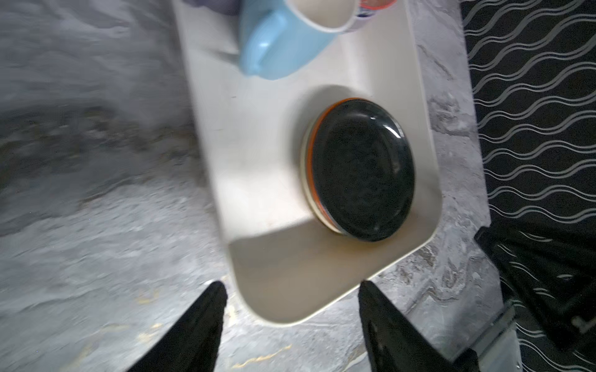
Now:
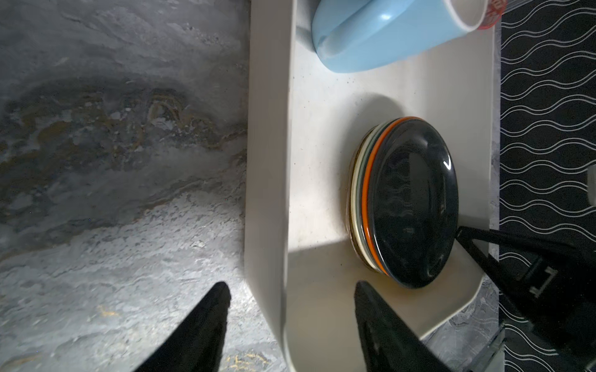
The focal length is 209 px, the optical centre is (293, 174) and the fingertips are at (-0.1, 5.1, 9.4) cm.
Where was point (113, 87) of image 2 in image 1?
[50, 111]
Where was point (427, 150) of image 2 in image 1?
[369, 121]
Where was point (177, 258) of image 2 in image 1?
[118, 240]
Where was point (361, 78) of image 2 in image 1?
[302, 76]
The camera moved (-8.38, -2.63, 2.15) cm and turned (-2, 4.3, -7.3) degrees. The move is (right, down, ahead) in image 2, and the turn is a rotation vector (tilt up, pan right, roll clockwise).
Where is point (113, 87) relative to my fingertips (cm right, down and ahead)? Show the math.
Match in image 1: (50, 111)
Lens distortion: small
With the camera's turn undone = (50, 111) rotated by (2, -4.3, 7.3) degrees = (17, 61)
Disparity in x = 17 − 113 = -96 px
Pixels from centre = 17 − 293 = -276 px
Depth = (focal length × move right − pixels from centre × move ahead) / disparity = (209 × (-8.38) − (-276) × 2.15) / (-96) = (-1751.42 − (-593.4)) / (-96) = -1158.02 / (-96) = 12.1 cm
Right of the camera ≈ -10.5 cm
Down from the camera ≈ -4.7 cm
From the fingertips = (right, down, depth) − fingertips = (-10.5, -4.7, 12.1) − (-0.1, 5.1, 9.4) = (-10.4, -9.8, 2.7) cm
Between the fingers? no
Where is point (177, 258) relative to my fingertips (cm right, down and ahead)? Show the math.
Match in image 1: (118, 240)
Lens distortion: small
With the camera's turn undone = (118, 240) rotated by (2, -4.3, 7.3) degrees = (84, 211)
Disparity in x = 84 − 177 = -93 px
Pixels from centre = 84 − 293 = -209 px
Depth = (focal length × move right − pixels from centre × move ahead) / disparity = (209 × (-8.38) − (-209) × 2.15) / (-93) = (-1751.42 − (-449.35)) / (-93) = -1302.07 / (-93) = 14.0 cm
Right of the camera ≈ -7.8 cm
Down from the camera ≈ 5.3 cm
From the fingertips = (right, down, depth) − fingertips = (-7.8, 5.3, 14.0) − (-0.1, 5.1, 9.4) = (-7.7, 0.2, 4.6) cm
Between the fingers? no
